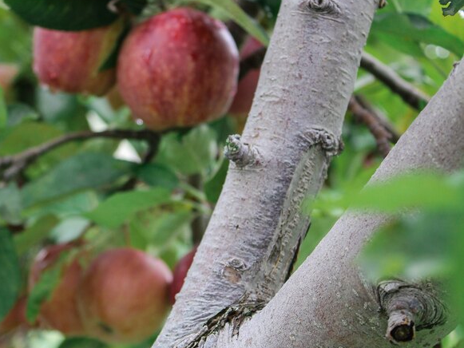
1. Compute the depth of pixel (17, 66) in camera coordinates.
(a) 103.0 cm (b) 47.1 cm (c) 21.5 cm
a
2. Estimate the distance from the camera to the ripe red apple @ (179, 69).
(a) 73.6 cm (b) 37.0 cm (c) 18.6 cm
a
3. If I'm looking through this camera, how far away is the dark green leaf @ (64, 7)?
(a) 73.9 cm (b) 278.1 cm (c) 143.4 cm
a
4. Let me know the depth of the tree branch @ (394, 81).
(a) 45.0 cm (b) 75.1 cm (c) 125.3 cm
b
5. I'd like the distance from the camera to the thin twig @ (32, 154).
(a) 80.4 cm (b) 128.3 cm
a
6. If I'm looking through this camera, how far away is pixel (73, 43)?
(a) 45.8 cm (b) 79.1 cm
b
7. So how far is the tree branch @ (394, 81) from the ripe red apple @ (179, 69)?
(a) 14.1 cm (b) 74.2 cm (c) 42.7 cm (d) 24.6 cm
a
